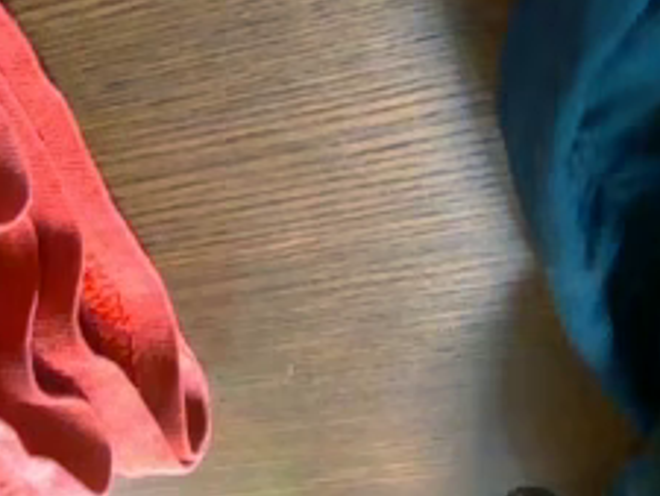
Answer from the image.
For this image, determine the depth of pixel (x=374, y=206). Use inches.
about 6.3 in

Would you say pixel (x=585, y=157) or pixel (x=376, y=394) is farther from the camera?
pixel (x=376, y=394)

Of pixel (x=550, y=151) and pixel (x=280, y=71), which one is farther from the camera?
pixel (x=280, y=71)

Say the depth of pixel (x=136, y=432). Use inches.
about 6.3 in

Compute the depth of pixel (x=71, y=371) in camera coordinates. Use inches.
about 5.8 in

